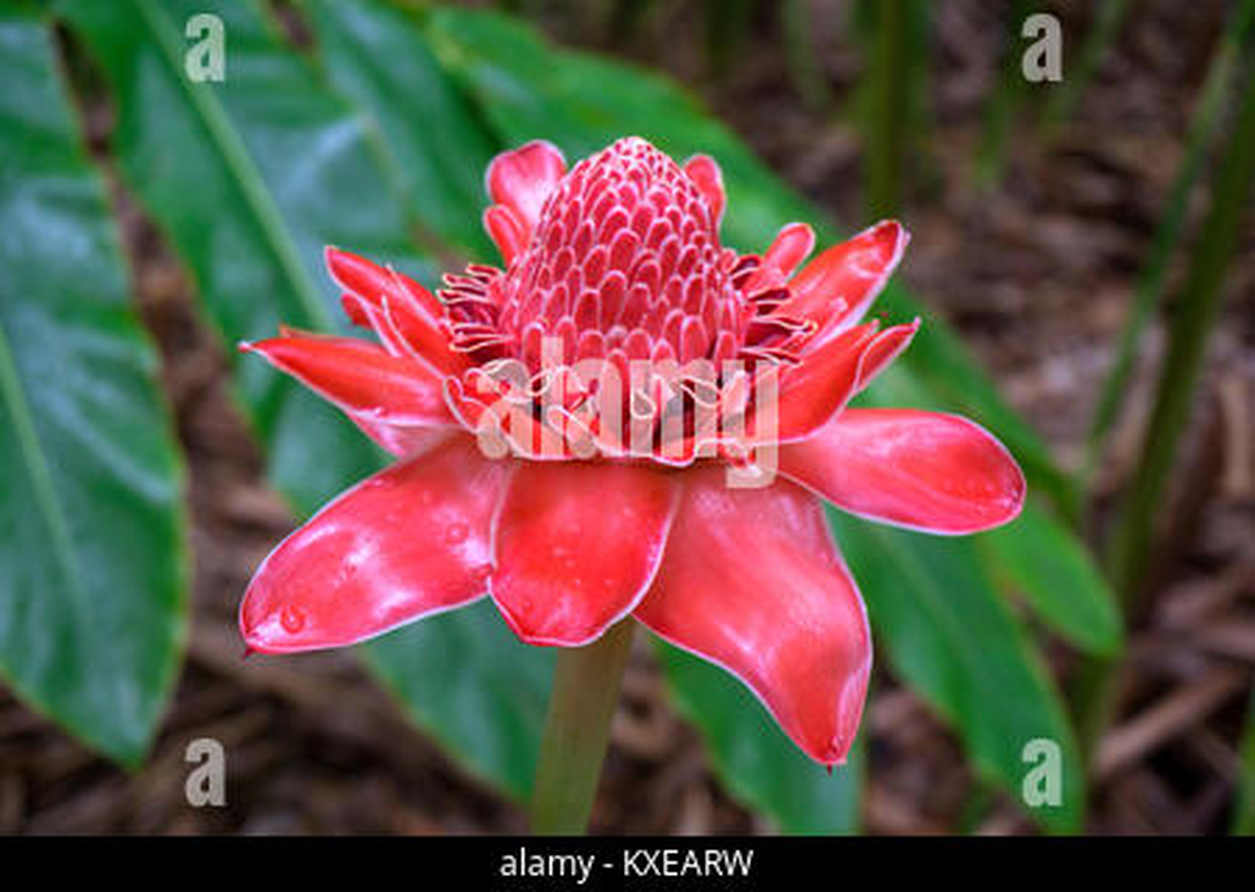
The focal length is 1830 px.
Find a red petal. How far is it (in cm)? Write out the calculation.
Location: (768, 606)
Endpoints: (684, 475), (852, 742)
Apparent size = √((852 - 684)² + (742 - 475)²) = 315 px
Actual size ≈ 5.7 cm
Distance from the camera = focal length · actual size / apparent size = 1830 · 5.7 / 315 = 33.1 cm
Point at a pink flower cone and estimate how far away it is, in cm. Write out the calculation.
Location: (626, 436)
Endpoints: (246, 347), (1010, 458)
Apparent size = √((1010 - 246)² + (458 - 347)²) = 772 px
Actual size ≈ 14.6 cm
Distance from the camera = focal length · actual size / apparent size = 1830 · 14.6 / 772 = 34.6 cm
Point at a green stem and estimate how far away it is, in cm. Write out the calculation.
Location: (578, 731)
Endpoints: (550, 834), (614, 625)
Apparent size = √((614 - 550)² + (834 - 625)²) = 219 px
Actual size ≈ 4.5 cm
Distance from the camera = focal length · actual size / apparent size = 1830 · 4.5 / 219 = 37.6 cm
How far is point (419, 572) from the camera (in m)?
0.33
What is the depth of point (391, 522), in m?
0.34
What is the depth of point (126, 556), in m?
0.55
